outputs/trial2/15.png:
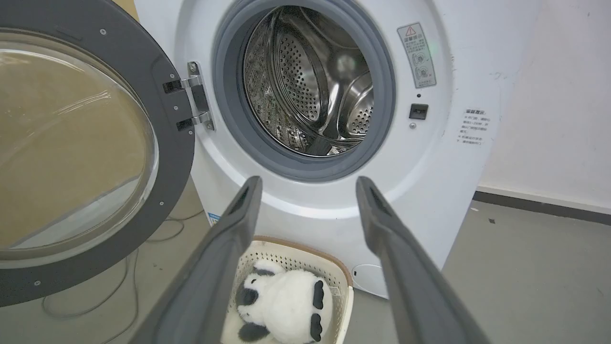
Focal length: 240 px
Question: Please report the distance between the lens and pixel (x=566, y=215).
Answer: Around 29.4 in.

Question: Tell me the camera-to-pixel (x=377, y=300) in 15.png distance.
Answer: That's 23.1 in.

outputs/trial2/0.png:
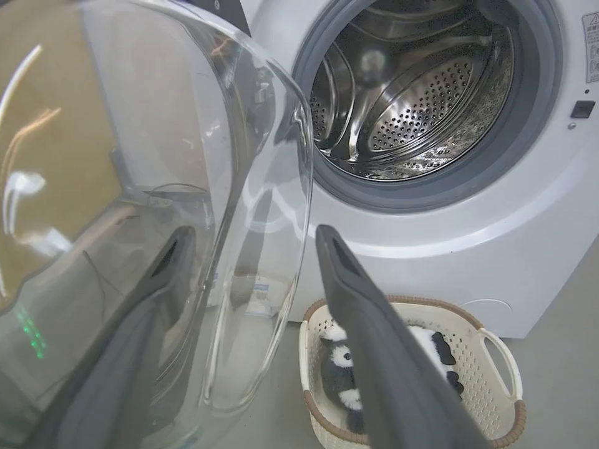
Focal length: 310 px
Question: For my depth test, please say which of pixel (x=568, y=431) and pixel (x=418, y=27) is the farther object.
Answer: Pixel (x=418, y=27) is deeper.

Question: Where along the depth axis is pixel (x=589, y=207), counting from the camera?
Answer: 18.7 in from the camera.

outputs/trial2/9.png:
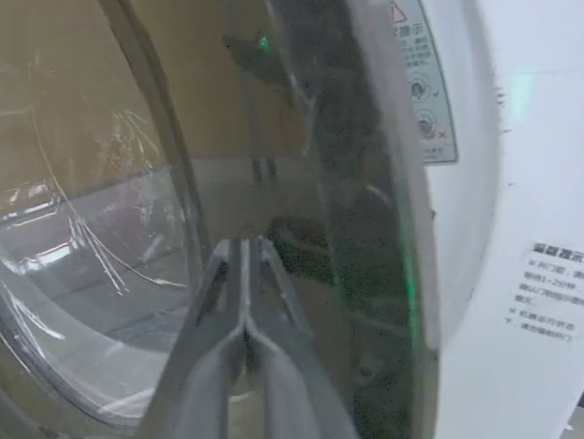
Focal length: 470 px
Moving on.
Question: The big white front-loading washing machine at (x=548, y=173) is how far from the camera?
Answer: The depth is 8.3 in.

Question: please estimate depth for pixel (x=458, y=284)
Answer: 9.9 in.

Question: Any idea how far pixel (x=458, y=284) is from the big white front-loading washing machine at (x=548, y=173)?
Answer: The distance is about 2.8 in.

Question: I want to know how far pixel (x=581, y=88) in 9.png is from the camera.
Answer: Around 7.7 in.

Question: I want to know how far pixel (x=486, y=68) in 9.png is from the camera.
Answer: 8.2 in, roughly.

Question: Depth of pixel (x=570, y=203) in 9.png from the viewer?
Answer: About 8.4 in from the camera.

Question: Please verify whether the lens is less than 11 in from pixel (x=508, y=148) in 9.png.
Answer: yes

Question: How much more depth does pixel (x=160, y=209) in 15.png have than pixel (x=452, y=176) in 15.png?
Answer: It's 4.6 in deeper.

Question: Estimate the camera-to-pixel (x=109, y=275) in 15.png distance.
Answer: About 27.1 in.

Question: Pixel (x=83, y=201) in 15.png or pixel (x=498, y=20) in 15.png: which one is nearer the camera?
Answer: Pixel (x=498, y=20) in 15.png is closest.

